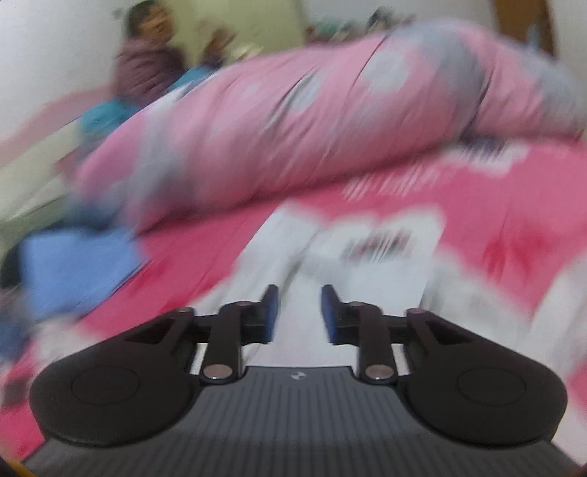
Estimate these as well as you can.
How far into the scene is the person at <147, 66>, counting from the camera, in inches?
Looks like 24.7 inches.
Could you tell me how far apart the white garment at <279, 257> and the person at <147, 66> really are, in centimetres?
Straight line: 74.2 centimetres.
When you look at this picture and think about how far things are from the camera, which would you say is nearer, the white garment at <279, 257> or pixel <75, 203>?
Closer: the white garment at <279, 257>
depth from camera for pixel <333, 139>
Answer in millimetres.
Somewhere near 436 millimetres.
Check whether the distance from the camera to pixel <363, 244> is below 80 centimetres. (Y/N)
Y
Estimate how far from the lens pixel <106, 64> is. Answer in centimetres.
About 112.4 centimetres from the camera.
